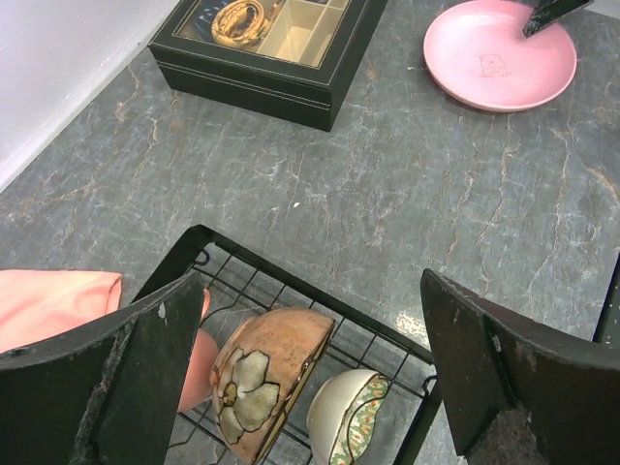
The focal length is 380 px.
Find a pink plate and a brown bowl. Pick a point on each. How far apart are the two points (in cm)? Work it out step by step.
Pink plate: at (480, 58), depth: about 53.4 cm
Brown bowl: at (263, 367), depth: about 26.4 cm
Difference in the image plane: about 43.7 cm
Depth difference = 53.4 - 26.4 = 27.0 cm
Straight-line distance = sqrt(difference in the image plane^2 + depth difference^2) = sqrt(43.7^2 + 27.0^2) = 51.4 cm
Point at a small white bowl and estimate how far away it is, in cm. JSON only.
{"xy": [345, 406], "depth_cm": 29.4}
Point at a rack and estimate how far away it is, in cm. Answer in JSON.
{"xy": [246, 285], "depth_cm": 40.5}
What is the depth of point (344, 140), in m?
0.498
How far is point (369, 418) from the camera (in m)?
0.362
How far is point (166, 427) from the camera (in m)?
0.113
